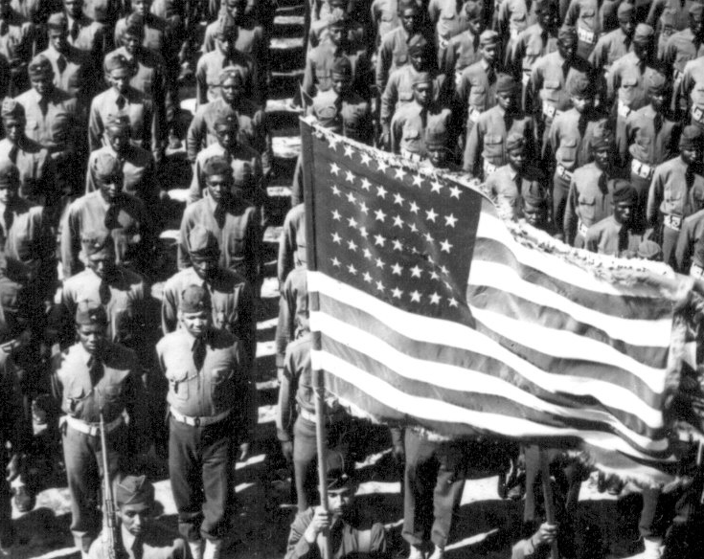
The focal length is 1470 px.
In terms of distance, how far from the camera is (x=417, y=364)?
6.96 metres

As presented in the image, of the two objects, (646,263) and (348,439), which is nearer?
(646,263)

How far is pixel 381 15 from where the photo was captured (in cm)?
1718

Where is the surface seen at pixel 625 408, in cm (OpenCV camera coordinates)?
(125, 59, 663)

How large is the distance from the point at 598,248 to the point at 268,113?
7.08 metres

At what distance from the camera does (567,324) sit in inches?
262

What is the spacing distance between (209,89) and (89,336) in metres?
5.45

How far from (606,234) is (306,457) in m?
3.15

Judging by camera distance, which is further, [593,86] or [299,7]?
[299,7]

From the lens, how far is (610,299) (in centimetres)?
656

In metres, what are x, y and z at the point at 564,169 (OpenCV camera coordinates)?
(2.02, -1.04, 13.87)

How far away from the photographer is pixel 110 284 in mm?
11234

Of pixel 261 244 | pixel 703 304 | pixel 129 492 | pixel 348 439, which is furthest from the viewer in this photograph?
pixel 261 244

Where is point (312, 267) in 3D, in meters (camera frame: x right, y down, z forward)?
(-0.19, -0.06, 7.12)

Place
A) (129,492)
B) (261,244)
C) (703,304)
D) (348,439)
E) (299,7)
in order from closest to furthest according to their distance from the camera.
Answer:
1. (703,304)
2. (129,492)
3. (348,439)
4. (261,244)
5. (299,7)

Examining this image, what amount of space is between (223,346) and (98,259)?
4.29 ft

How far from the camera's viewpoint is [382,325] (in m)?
6.99

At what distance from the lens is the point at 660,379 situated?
6497 millimetres

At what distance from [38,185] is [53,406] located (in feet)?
7.42

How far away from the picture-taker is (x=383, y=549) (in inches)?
338

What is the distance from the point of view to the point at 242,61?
51.1 feet

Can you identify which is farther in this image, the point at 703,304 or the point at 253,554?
the point at 253,554

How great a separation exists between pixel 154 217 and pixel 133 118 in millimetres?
971
